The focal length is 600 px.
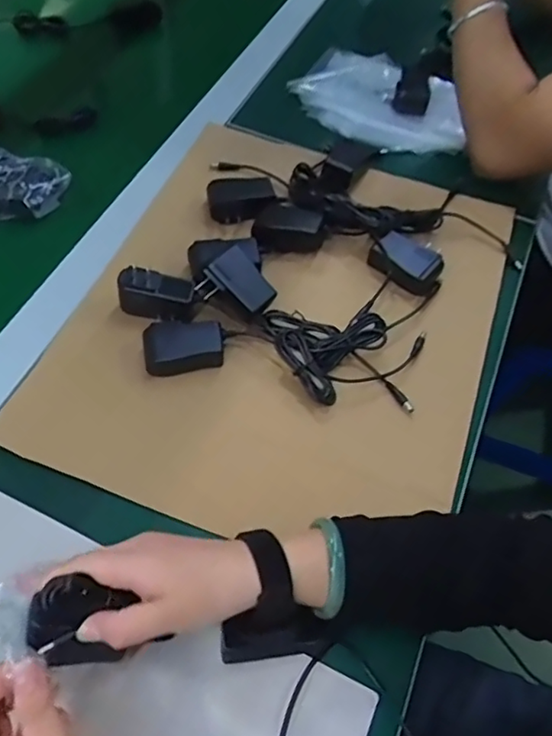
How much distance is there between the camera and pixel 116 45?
3.197 feet

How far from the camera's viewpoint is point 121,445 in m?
0.545

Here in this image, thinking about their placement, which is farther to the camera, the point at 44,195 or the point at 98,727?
the point at 44,195

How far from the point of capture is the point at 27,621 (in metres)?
0.356

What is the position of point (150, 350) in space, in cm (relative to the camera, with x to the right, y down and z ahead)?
(-11.5, -1.6, 55.3)

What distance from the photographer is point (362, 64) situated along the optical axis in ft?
2.752

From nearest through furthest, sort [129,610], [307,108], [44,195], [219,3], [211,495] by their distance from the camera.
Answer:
1. [129,610]
2. [211,495]
3. [44,195]
4. [307,108]
5. [219,3]

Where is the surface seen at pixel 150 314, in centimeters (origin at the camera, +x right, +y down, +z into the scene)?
(-12.2, -5.3, 58.9)

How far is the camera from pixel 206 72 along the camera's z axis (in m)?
1.377

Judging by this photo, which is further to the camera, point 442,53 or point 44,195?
point 442,53

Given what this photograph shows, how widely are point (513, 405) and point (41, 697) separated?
123.4cm

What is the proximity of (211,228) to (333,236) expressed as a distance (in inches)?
5.29

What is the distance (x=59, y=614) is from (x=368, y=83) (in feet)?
2.569

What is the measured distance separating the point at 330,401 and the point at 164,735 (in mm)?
291

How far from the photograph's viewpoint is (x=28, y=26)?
0.865 m

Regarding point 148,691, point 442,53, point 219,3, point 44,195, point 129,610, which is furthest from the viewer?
point 219,3

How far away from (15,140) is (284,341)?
1.554ft

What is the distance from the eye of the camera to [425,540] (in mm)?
430

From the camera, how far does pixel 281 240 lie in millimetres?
644

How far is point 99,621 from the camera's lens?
36.3 centimetres

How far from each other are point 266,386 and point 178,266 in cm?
17.4

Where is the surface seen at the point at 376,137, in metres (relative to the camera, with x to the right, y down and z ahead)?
(0.131, -0.300, 0.793)

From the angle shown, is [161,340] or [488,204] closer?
[161,340]
